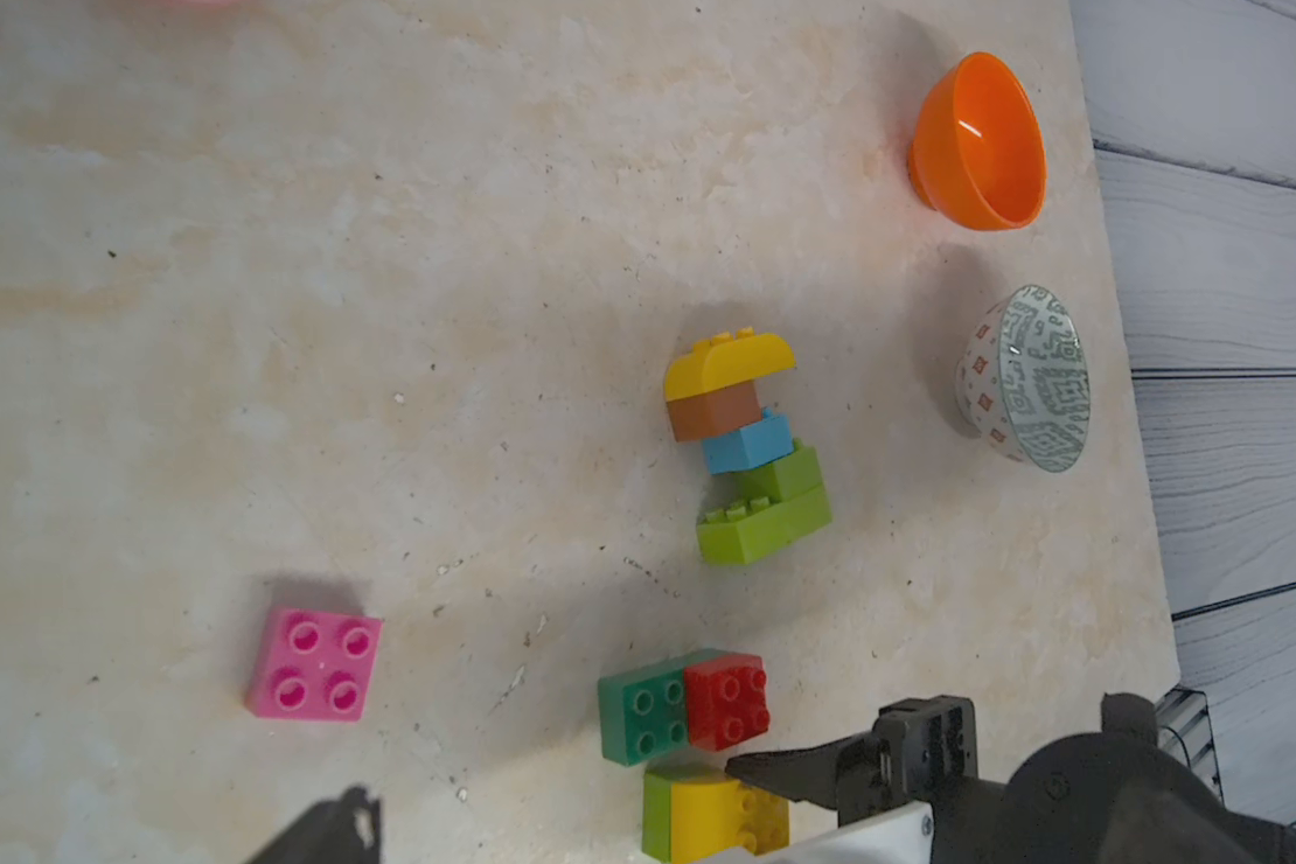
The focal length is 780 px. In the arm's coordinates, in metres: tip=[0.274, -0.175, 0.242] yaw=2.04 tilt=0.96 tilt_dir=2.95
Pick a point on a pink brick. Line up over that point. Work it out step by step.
Pink brick: at (318, 650)
Going straight down, the gripper lands at: (290, 673)
Error right in the picture ≈ 0.009 m
Error up in the picture ≈ 0.006 m
Picture right, in the arm's axes = (cos(yaw), sin(yaw)) = (cos(2.04), sin(2.04)) = (-0.452, 0.892)
Picture up, in the arm's axes = (-sin(yaw), cos(yaw)) = (-0.892, -0.452)
Move = error right × picture right + error up × picture up = 0.009 × (-0.452, 0.892) + 0.006 × (-0.892, -0.452) = (-0.009, 0.005) m
Target = tip + move = (0.274, -0.175) + (-0.009, 0.005) = (0.265, -0.170) m
Length of the move = √((-0.009)² + 0.005²) = 0.010 m
Lined up before the move (within 0.02 m)? 0.010 < 0.02, so yes
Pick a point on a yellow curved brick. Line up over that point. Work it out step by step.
Yellow curved brick: at (731, 359)
Going straight down, the gripper lands at: (290, 673)
Error right in the picture ≈ 0.170 m
Error up in the picture ≈ 0.120 m
Picture right, in the arm's axes = (cos(yaw), sin(yaw)) = (cos(2.04), sin(2.04)) = (-0.452, 0.892)
Picture up, in the arm's axes = (-sin(yaw), cos(yaw)) = (-0.892, -0.452)
Move = error right × picture right + error up × picture up = 0.170 × (-0.452, 0.892) + 0.120 × (-0.892, -0.452) = (-0.184, 0.097) m
Target = tip + move = (0.274, -0.175) + (-0.184, 0.097) = (0.090, -0.078) m
Length of the move = √((-0.184)² + 0.097²) = 0.208 m
Lined up before the move (within 0.02 m)? 0.208 ≥ 0.02, so no
